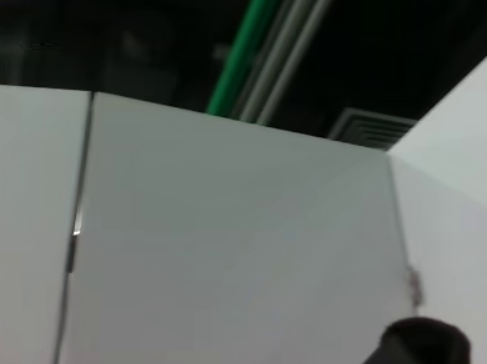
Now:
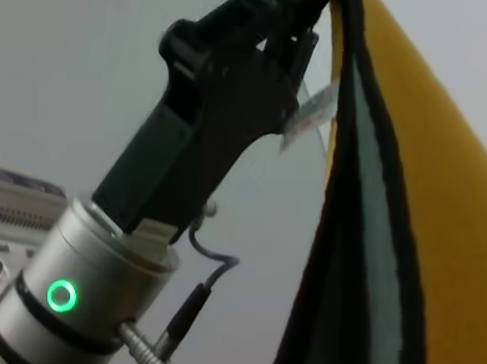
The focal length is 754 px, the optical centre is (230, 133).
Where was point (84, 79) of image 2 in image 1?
[192, 333]
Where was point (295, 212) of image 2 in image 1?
out of view
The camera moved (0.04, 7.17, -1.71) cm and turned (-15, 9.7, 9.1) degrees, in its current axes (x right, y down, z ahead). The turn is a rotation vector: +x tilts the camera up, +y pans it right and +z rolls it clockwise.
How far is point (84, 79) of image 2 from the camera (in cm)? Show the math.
In image 1: (192, 333)
Lens distortion: small
With the camera's turn undone = (192, 333) rotated by (15, -9.7, -9.1) degrees = (82, 147)
Shift in y = 147 - 79 = 68 px
Pixels from centre = 147 - 133 = 14 px
Depth = (focal length * move down - pixels from centre * move ahead) / shift = (754 * 7.17 - 14 * (-1.71)) / 68 = (5406.18 - (-23.94)) / 68 = 5430.12 / 68 = 79.9 cm
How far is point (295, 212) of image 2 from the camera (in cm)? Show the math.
In image 1: out of view, so can't triangulate
Depth: about 80.6 cm
